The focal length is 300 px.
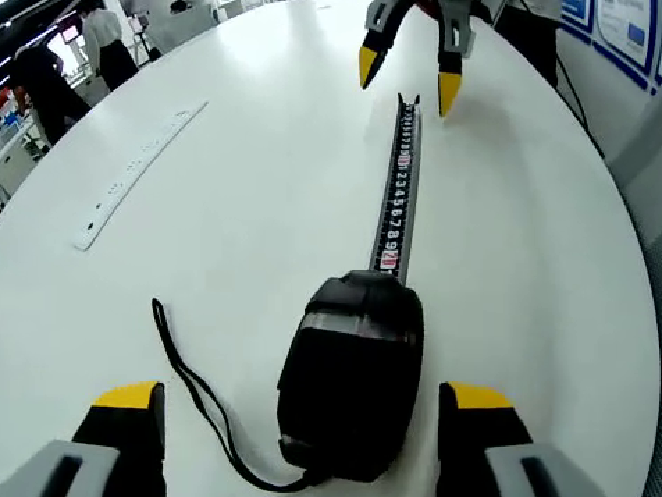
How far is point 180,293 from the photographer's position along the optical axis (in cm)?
19.9

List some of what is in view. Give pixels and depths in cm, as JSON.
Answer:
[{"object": "blade", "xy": [395, 184], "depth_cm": 22.7}, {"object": "black tape measure case", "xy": [349, 373], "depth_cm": 8.2}]

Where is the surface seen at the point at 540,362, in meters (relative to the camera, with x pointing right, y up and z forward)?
(0.133, -0.070, 0.140)

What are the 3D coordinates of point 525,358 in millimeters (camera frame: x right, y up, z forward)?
(121, -67, 144)

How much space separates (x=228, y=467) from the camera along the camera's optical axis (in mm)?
127

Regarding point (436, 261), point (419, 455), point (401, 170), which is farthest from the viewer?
point (401, 170)

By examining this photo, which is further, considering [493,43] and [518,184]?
[493,43]

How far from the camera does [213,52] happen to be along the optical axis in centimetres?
64.5

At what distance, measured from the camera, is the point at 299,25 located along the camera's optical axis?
684 mm

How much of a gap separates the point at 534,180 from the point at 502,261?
0.112 meters

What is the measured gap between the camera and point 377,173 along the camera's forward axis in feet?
0.813

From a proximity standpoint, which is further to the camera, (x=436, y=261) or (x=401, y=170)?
(x=401, y=170)

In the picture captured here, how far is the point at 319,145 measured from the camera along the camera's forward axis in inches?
11.06

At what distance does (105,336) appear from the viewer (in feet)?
0.593

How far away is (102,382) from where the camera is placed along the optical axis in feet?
0.516

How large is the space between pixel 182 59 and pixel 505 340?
100.9 centimetres

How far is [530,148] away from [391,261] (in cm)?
22.6

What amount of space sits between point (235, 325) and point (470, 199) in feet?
0.663
